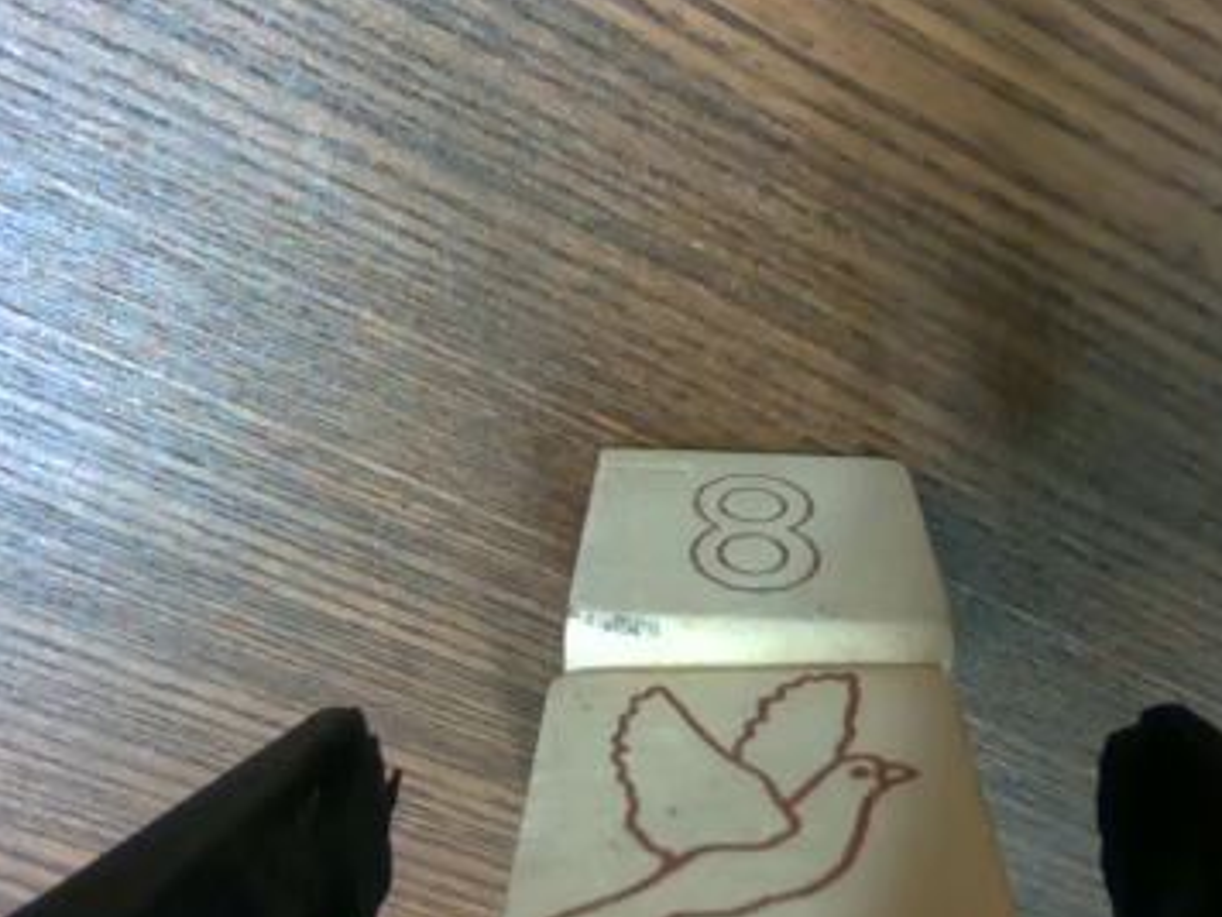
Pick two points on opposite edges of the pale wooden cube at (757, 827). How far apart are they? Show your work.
Physical size ≈ 3.0 cm
Edges: (523, 827), (990, 827)
Apparent size = 990 − 523 = 467 px
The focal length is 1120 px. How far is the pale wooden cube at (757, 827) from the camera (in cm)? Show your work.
Distance from the camera = focal length × physical size ÷ apparent size = 1120 × 3.0 ÷ 467 = 7.2 cm
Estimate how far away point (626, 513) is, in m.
0.102
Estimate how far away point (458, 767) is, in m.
0.130
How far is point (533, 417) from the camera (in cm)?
11.1
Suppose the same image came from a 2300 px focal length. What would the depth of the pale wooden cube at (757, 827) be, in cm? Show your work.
Distance from the camera = focal length × physical size ÷ apparent size = 2300 × 3.0 ÷ 467 = 14.8 cm
